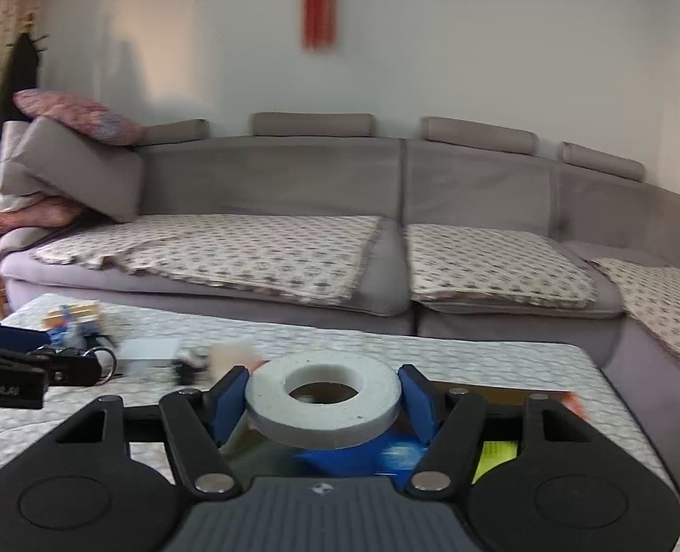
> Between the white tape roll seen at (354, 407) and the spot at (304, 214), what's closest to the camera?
The white tape roll seen at (354, 407).
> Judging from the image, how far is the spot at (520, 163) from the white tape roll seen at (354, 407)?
1.68 meters.
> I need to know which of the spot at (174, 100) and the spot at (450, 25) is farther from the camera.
The spot at (174, 100).
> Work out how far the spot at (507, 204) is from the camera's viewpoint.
1.51 meters.
